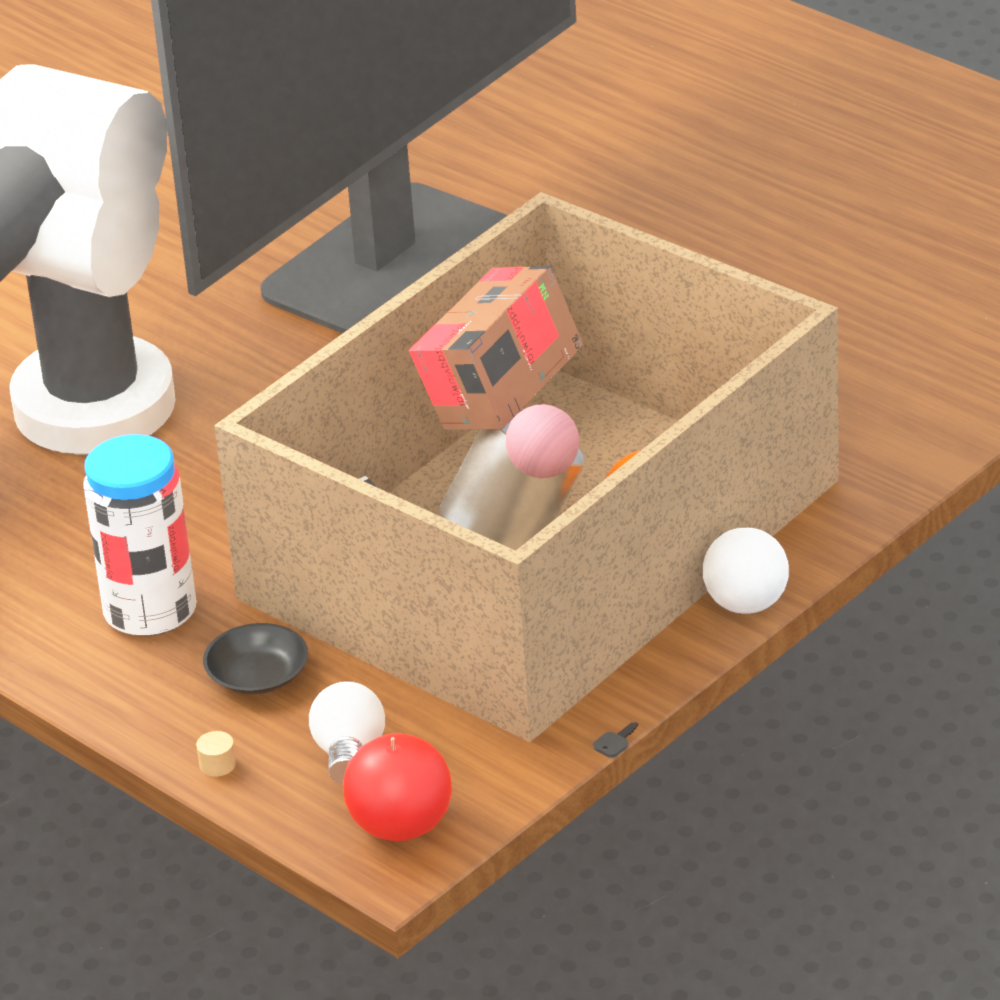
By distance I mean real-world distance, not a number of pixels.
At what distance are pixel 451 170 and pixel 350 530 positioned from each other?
2.363ft

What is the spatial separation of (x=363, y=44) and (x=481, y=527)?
48.0 centimetres

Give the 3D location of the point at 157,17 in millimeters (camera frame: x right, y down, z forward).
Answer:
(-269, -379, 3001)

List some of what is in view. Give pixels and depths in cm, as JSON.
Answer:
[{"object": "ball", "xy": [542, 441], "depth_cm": 291.5}, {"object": "jar", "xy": [139, 535], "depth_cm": 293.2}]

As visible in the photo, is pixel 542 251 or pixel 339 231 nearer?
pixel 542 251

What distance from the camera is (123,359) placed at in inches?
125.67

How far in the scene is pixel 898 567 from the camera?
407.8cm

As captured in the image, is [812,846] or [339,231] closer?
[339,231]

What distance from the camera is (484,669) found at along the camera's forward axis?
2862 millimetres

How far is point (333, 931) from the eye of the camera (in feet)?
12.07

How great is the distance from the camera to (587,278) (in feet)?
10.39

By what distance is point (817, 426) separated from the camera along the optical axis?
10.005 ft

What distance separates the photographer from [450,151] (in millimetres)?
3547

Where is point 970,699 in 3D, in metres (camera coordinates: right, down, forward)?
(0.480, 0.204, 3.899)

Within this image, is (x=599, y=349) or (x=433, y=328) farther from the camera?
(x=599, y=349)

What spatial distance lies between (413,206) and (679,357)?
415 mm

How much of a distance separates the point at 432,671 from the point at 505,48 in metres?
0.73

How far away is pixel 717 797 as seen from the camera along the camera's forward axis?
3.80 metres
